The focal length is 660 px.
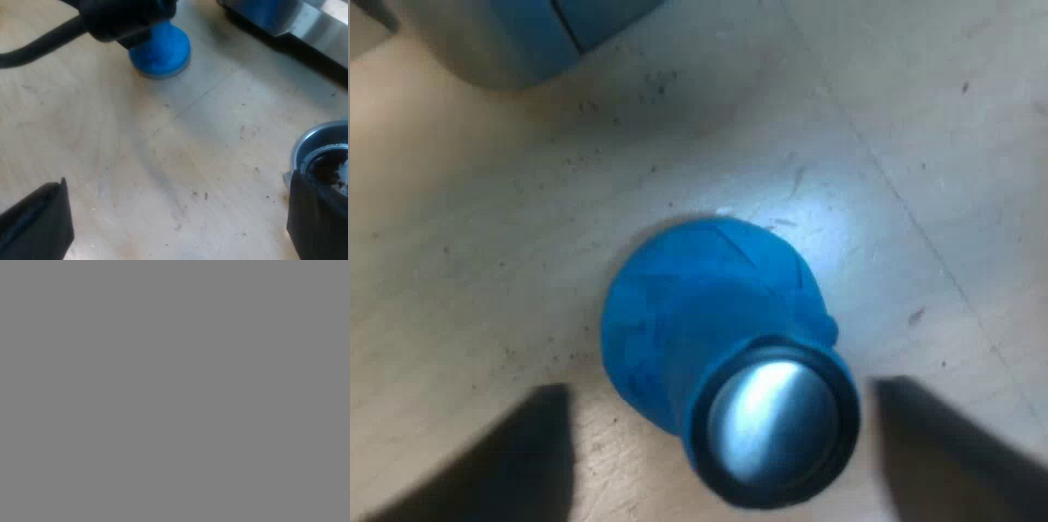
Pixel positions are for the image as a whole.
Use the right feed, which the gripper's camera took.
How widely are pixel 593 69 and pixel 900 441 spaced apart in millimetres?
98

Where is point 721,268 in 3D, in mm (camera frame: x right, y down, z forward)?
(3, -2, 133)

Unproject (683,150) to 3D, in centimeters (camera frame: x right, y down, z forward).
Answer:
(-0.6, -2.9, 14.8)

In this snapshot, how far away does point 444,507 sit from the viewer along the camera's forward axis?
0.078m

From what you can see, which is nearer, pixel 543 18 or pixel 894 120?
pixel 543 18

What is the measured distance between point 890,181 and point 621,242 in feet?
0.210

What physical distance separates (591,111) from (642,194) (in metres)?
0.021

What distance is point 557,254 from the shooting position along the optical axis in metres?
0.147

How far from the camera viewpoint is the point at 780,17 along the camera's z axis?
0.147m

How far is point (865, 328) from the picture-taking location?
15.8cm

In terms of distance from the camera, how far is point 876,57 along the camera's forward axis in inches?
5.95

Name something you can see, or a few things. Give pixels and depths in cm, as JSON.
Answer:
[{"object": "upright blue tamper", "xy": [700, 303], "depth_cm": 12.1}, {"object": "speckled wooden tabletop", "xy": [480, 240], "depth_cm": 14.4}]

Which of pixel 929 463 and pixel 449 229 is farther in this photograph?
pixel 449 229

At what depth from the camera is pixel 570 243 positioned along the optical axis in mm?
147

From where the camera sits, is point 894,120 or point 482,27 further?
point 894,120

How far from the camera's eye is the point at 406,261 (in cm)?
14.3

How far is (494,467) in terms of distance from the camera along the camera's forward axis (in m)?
0.087

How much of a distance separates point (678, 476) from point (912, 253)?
0.077 metres
